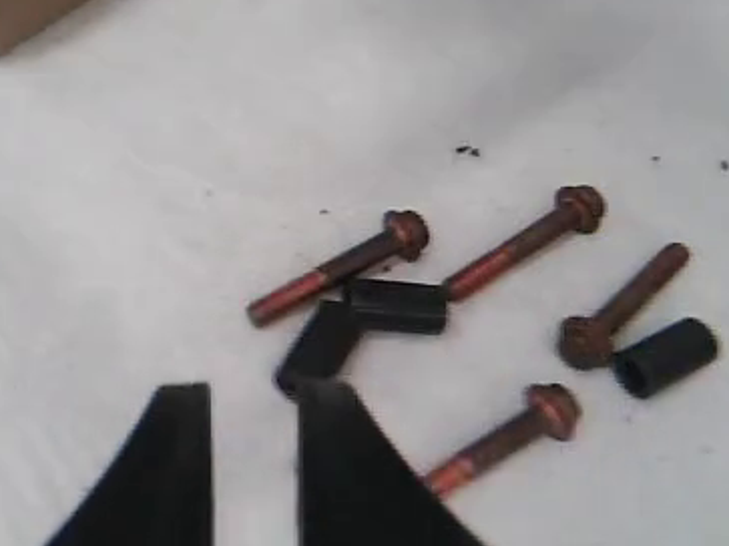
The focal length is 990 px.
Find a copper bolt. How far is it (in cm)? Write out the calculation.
Pixel: (553, 410)
Endpoints: (459, 489), (572, 395)
Span in the image = √((572 - 459)² + (489 - 395)²) = 147 px
True span ≈ 4.9 cm
Distance = focal length × true span / span in the image = 990 × 4.9 / 147 = 33.0 cm
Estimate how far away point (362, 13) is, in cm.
42.3
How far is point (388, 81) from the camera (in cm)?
40.7
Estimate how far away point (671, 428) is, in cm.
34.7
